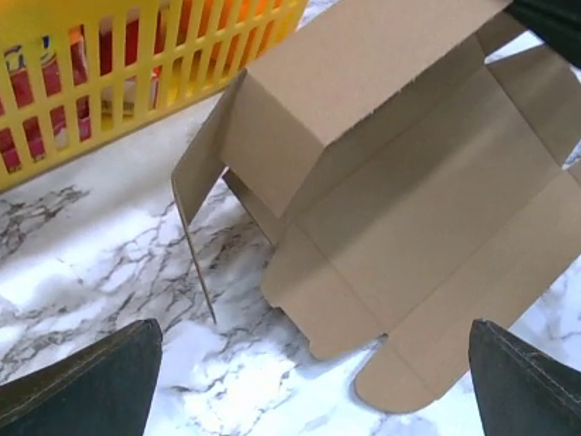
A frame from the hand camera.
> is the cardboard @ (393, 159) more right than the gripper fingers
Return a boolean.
true
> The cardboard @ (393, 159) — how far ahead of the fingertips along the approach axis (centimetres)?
19.6 centimetres
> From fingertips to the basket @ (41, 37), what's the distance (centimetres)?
19.3 centimetres
